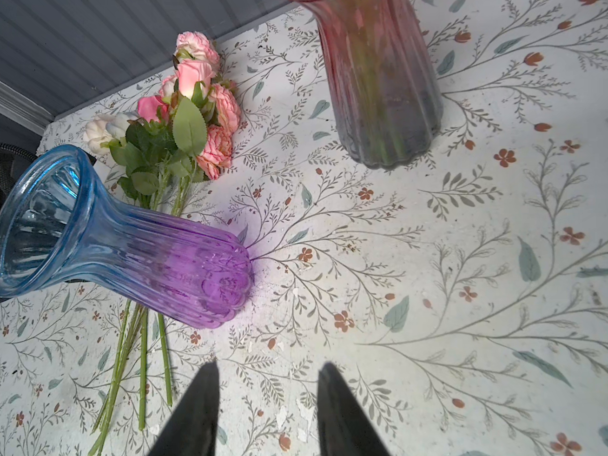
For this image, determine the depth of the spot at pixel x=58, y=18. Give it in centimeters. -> About 51.3 cm
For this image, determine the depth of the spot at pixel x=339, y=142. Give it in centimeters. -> About 38.1 cm
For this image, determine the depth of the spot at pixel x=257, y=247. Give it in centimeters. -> About 38.0 cm
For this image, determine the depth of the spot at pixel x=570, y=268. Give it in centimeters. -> About 27.1 cm
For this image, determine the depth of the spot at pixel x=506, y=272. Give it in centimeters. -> About 28.4 cm
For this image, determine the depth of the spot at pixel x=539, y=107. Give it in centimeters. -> About 31.3 cm
